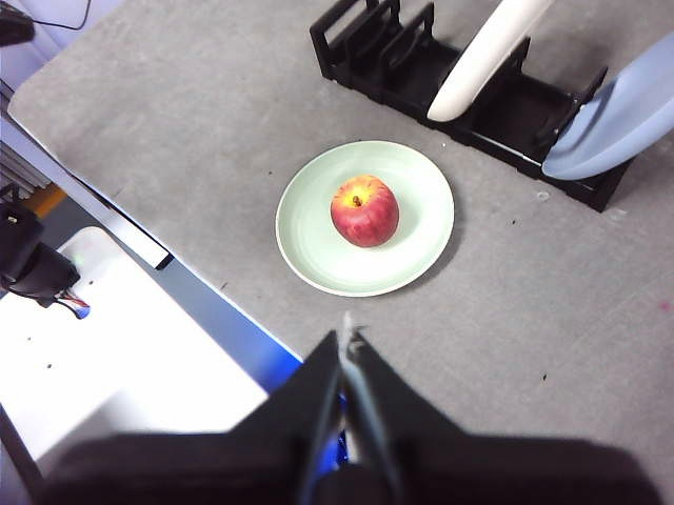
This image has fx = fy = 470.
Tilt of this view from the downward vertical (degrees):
28
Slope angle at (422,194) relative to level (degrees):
26
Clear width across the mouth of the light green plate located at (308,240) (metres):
0.188
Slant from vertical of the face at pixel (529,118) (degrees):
89
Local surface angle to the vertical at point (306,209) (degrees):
74
